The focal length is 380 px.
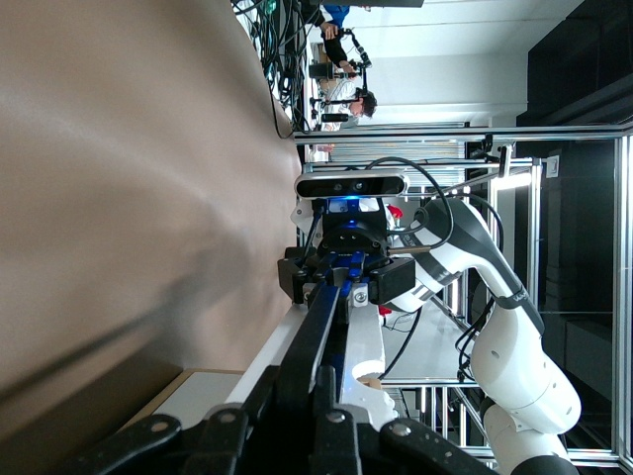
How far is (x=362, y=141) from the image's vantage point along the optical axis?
1.390 meters

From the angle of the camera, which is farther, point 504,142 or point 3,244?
point 504,142

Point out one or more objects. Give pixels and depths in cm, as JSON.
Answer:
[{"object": "handle", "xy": [318, 327], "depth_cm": 17.2}]

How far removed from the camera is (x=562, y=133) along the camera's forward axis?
4.312 ft

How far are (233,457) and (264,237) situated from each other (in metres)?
0.810

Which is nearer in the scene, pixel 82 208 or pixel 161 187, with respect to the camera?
pixel 82 208

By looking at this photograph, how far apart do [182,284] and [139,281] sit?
95mm

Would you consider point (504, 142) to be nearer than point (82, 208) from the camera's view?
No

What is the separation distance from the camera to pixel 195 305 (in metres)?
0.488

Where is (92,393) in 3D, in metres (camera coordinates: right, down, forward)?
(-0.174, 0.116, 0.291)

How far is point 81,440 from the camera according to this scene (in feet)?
0.916

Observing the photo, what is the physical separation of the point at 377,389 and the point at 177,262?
31.6 centimetres

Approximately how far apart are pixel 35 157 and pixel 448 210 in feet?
1.469

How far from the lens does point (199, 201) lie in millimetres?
504

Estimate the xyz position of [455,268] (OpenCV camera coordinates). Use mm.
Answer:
(186, 36, 524)

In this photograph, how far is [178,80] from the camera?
437 mm

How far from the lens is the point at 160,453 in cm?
10.3

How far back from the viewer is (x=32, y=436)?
0.236 m
